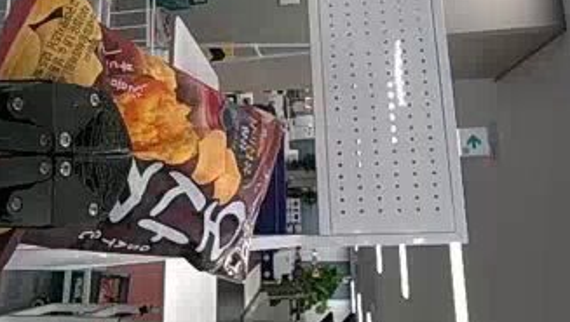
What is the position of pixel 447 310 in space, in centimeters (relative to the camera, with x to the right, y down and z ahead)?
(152.6, 142.0, 371.9)

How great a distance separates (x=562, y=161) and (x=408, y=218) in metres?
2.293

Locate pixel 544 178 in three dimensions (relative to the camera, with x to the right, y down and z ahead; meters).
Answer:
(1.610, 0.107, 2.462)

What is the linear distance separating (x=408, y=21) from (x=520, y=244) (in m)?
2.733

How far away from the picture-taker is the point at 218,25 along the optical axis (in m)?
2.406

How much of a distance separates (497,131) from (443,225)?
288.6 centimetres

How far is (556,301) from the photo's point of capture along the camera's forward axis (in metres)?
2.392

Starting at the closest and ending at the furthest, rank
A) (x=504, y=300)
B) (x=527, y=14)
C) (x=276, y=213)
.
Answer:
(x=276, y=213) → (x=527, y=14) → (x=504, y=300)

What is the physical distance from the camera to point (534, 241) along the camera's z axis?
2.595m

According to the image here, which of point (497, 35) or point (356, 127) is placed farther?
point (497, 35)

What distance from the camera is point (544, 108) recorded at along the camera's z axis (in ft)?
7.976

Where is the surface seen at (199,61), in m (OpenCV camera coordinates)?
(-0.370, -0.428, 1.596)

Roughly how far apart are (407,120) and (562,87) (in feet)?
7.445

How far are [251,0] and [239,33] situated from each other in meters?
0.231

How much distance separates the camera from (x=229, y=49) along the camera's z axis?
2.380 metres

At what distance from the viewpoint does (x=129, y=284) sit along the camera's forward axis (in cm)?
188.2

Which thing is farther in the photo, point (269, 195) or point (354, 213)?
point (269, 195)

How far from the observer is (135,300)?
1.872 m

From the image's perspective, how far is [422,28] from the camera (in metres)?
0.554

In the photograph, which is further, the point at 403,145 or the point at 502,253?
the point at 502,253

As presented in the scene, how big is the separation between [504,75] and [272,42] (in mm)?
1773

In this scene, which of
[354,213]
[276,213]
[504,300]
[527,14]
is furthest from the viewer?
[504,300]

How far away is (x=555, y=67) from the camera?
231.2cm
